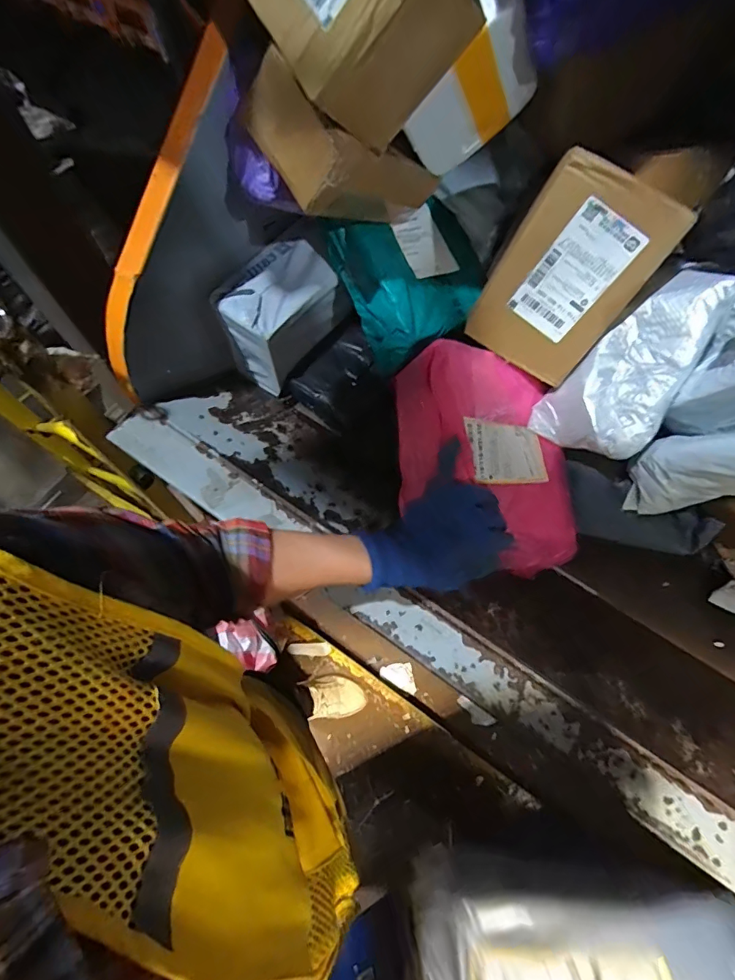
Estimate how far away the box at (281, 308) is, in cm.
74.1
